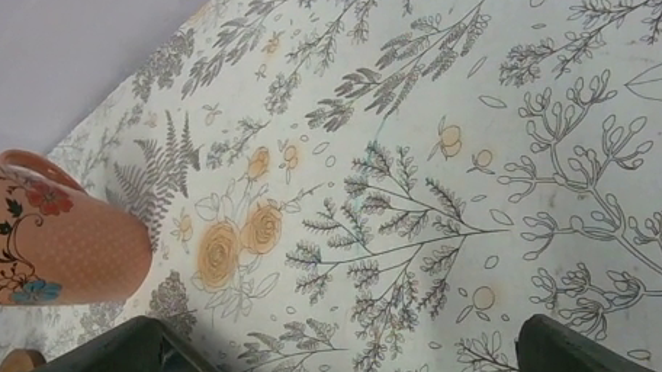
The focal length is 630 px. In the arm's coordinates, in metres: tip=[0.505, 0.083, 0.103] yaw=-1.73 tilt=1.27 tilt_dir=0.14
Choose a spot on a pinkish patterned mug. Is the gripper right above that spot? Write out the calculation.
Pinkish patterned mug: pixel (44, 246)
Going straight down, the gripper lands at: (534, 359)
Error right in the picture: about -0.257 m
Error up in the picture: about 0.078 m
Picture right, in the arm's axes = (cos(yaw), sin(yaw)) = (cos(-1.73), sin(-1.73)) = (-0.159, -0.987)
Picture up, in the arm's axes = (-sin(yaw), cos(yaw)) = (0.987, -0.159)
Move = error right * picture right + error up * picture up = -0.257 * (-0.159, -0.987) + 0.078 * (0.987, -0.159) = (0.118, 0.241) m
New position = tip + move = (0.505, 0.083) + (0.118, 0.241) = (0.623, 0.324) m
Length of the move = sqrt(0.118^2 + 0.241^2) = 0.268 m
Lined up (within 0.02 m)? 0.268 >= 0.02, so no
